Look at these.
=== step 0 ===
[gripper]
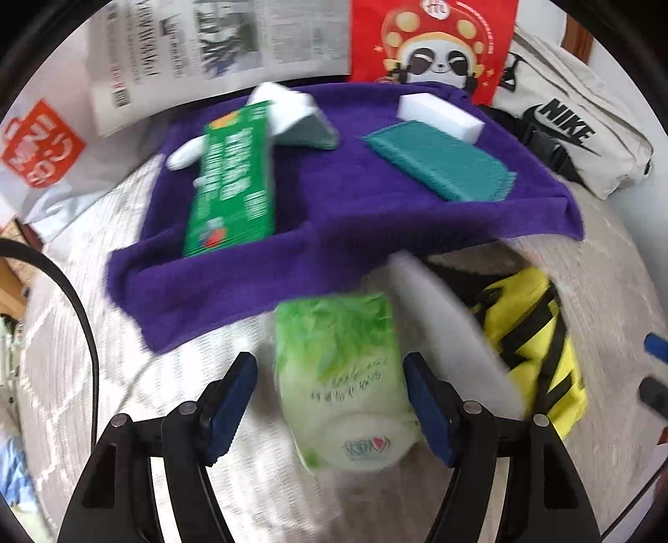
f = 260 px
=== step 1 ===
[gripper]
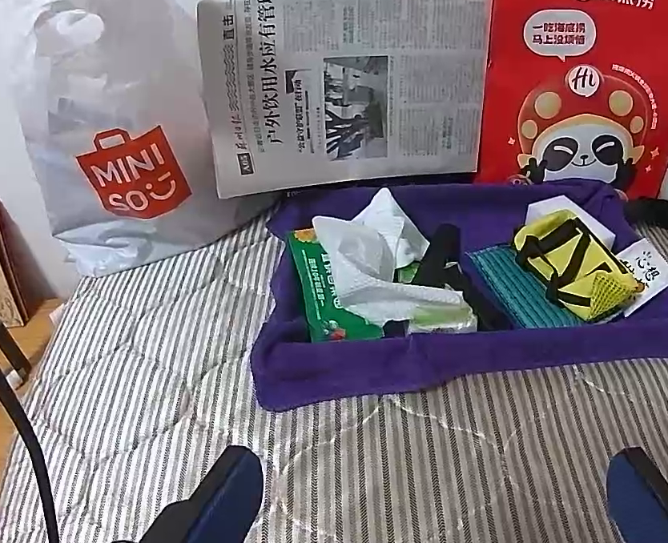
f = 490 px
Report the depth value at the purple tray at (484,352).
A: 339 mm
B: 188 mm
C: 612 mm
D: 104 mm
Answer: A
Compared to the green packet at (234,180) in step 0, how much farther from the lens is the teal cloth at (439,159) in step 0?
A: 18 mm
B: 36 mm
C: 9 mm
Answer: B
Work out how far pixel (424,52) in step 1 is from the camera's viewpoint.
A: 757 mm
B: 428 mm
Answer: B
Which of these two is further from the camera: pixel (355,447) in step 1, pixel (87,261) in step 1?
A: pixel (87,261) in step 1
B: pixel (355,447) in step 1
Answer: A
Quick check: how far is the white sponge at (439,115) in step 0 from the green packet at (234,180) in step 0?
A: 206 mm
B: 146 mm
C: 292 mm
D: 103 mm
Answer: A
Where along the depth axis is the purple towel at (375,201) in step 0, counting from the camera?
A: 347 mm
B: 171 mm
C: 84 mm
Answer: B
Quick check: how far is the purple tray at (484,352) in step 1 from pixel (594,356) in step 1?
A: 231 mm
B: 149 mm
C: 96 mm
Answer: C
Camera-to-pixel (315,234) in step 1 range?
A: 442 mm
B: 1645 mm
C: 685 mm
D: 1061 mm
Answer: A
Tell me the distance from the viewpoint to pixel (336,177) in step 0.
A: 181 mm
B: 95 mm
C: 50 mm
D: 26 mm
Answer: A
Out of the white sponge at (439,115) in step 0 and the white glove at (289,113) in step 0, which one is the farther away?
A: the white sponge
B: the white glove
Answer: A
